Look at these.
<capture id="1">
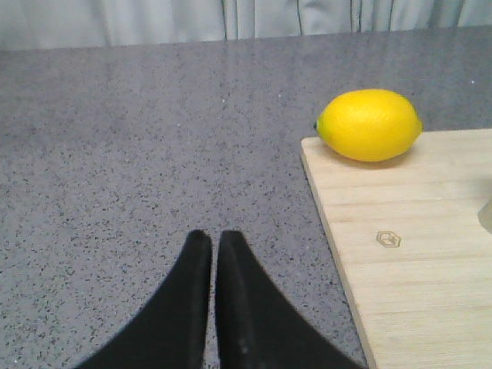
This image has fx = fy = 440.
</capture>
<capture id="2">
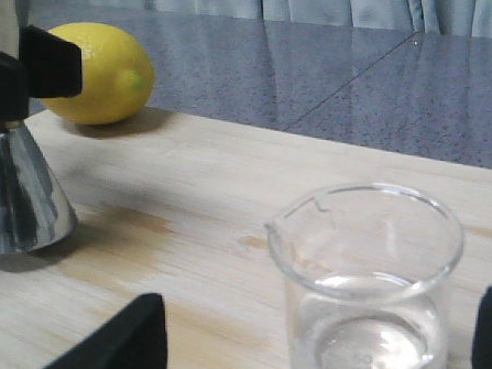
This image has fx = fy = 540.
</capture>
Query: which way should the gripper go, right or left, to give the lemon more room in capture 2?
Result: Right
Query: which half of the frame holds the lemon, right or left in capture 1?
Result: Right
